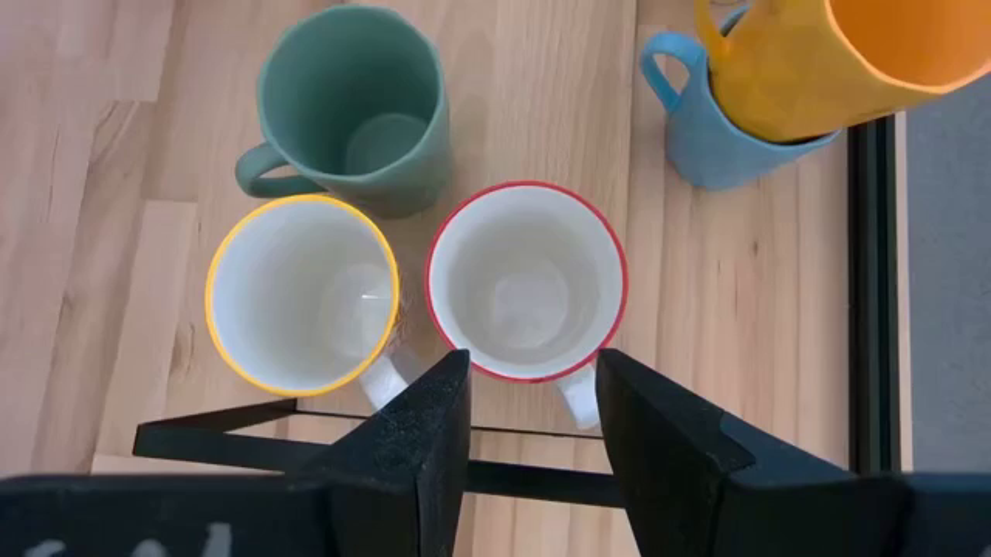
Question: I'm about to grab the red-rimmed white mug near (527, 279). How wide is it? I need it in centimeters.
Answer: Looks like 8 centimeters.

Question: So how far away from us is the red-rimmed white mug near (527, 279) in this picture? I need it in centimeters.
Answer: That's 32 centimeters.

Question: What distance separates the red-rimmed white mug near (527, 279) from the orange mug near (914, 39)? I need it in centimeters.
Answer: Best guess: 22 centimeters.

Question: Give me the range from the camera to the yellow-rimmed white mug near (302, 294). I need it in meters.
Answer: About 0.28 meters from the camera.

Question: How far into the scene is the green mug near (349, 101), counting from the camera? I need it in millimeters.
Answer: Roughly 307 millimeters.

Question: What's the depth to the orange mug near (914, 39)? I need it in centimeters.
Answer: 23 centimeters from the camera.

